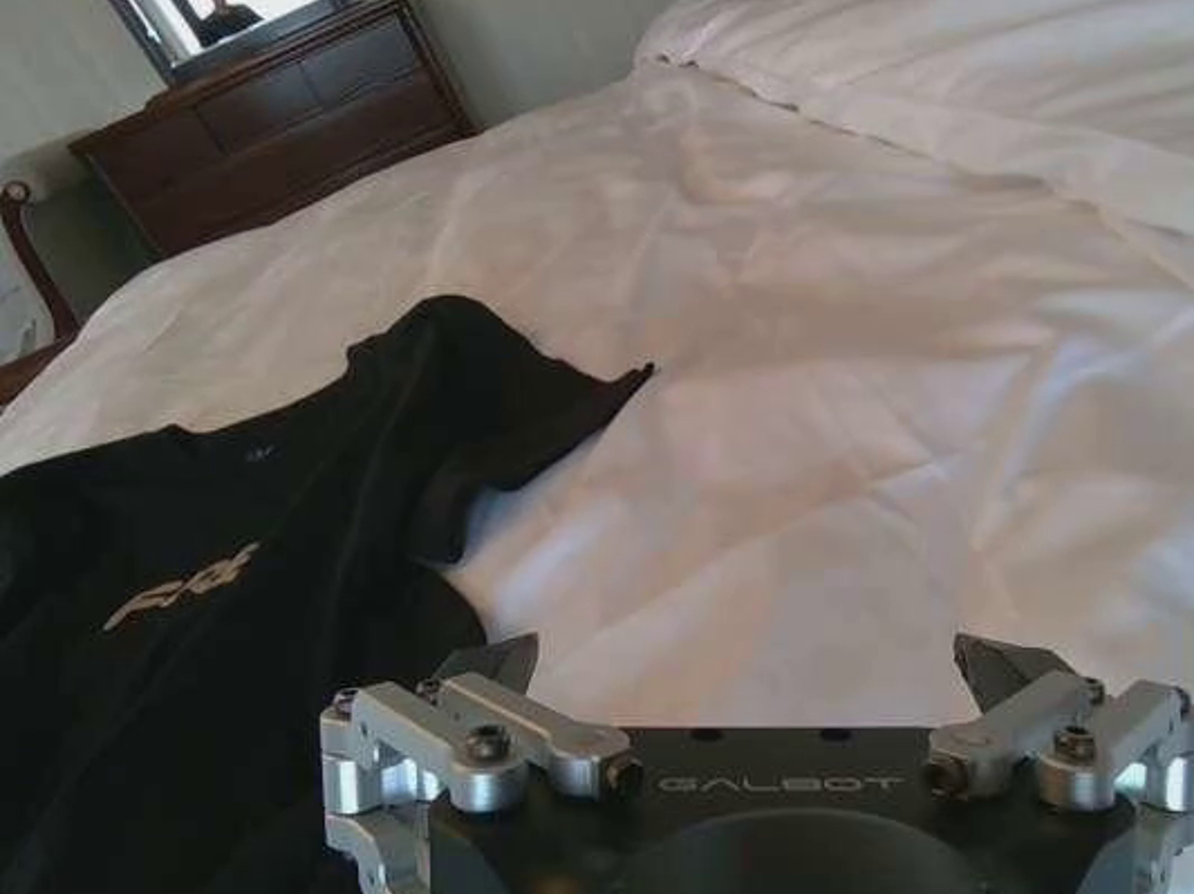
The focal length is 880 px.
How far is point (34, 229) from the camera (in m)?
2.620
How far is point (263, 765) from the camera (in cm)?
36.8
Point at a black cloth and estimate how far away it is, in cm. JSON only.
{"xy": [236, 16], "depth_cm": 304.9}
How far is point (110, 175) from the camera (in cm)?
279.6
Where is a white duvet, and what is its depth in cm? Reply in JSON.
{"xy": [1009, 236], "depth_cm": 49.3}
